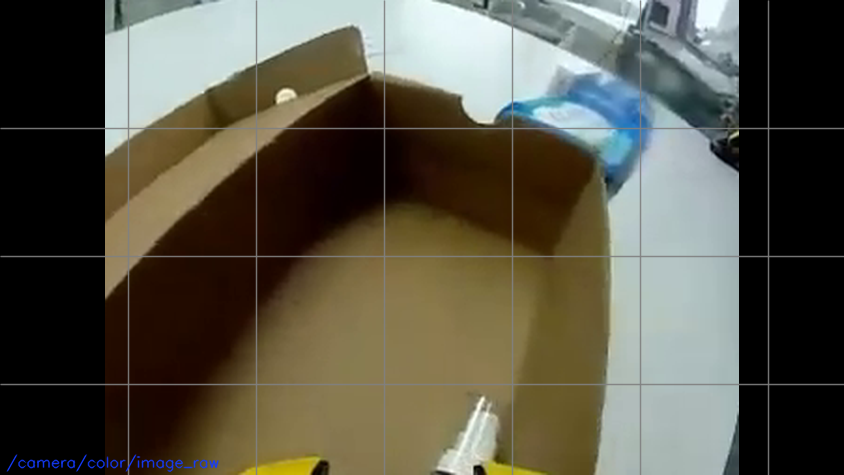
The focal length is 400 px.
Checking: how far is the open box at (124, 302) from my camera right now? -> 102 mm.
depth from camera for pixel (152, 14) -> 1853 mm.
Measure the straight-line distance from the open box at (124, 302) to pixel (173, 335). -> 35 mm.
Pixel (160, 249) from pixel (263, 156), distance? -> 64 mm.
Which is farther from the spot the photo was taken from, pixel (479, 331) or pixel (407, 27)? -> Pixel (407, 27).
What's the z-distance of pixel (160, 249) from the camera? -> 116 mm.
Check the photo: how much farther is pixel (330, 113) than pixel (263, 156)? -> 44 mm.
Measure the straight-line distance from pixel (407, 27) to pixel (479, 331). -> 627 mm.
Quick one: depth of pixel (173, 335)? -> 132 mm.
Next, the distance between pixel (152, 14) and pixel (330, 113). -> 2787 mm.
